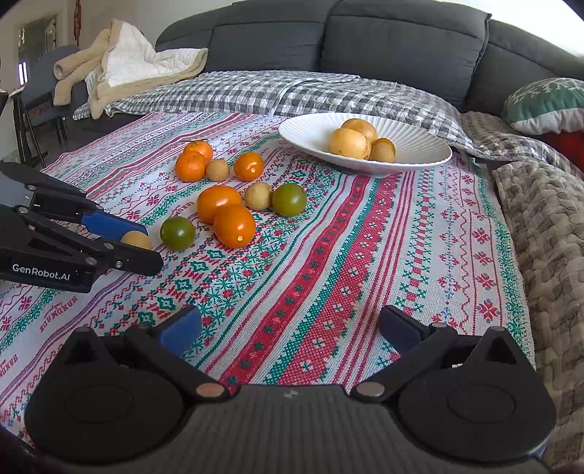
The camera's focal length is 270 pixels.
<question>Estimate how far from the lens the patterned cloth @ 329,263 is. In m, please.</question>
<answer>The camera is 0.183 metres from the patterned cloth @ 329,263.</answer>
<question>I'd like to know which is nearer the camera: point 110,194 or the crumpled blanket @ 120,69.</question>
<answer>Looks like point 110,194.</answer>
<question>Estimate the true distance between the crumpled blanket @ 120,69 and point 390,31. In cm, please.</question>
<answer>Looks like 117.9 centimetres.</answer>
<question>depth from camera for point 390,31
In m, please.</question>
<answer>Estimated at 0.661 metres.</answer>
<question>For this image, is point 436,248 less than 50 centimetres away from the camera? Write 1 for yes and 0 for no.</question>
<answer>1</answer>
